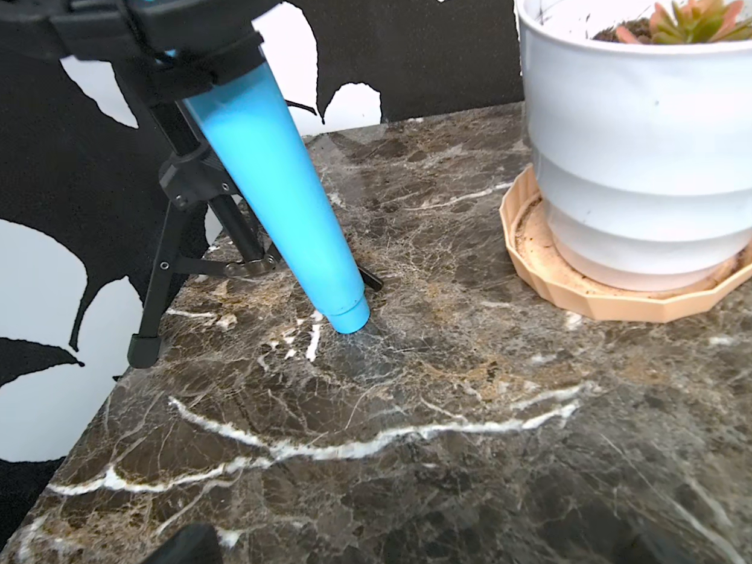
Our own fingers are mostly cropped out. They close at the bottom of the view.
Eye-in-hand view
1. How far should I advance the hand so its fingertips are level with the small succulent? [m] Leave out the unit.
0.128
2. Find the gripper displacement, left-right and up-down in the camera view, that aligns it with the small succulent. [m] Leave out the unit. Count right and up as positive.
[0.114, 0.111]
